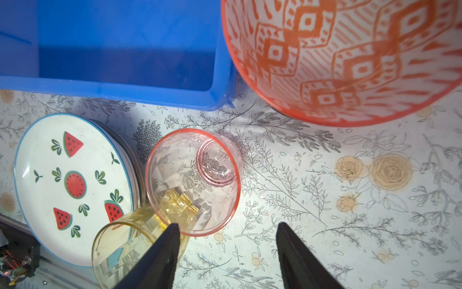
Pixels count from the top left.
Input: If the camera had to face away from the bare floral-printed table cover at pixel [363, 189], which way would it rotate, right or left?
A) left
B) right
Output: A
Input: If this photo were flipped top-to-bottom, on which side would the orange-patterned bowl at pixel [342, 62] appear, left or right?
A) right
B) left
Output: A
